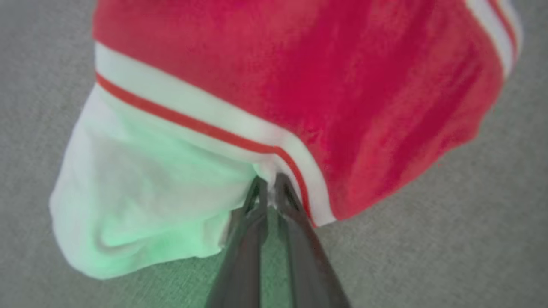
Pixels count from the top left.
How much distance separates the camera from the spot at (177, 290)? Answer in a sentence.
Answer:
The spot at (177, 290) is at a depth of 10.2 centimeters.
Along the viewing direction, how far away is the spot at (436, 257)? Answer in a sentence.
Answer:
In this image, the depth of the spot at (436, 257) is roughly 9.1 centimeters.
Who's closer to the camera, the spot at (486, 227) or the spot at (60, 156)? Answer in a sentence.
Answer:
For the spot at (486, 227) versus the spot at (60, 156), closer to the camera is the spot at (486, 227).
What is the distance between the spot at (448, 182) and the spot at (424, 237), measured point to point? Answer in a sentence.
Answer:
Going straight from the spot at (448, 182) to the spot at (424, 237) covers 2.7 centimeters.
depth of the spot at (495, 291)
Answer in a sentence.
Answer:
Along the camera's viewing axis, the spot at (495, 291) is 9.0 centimeters out.
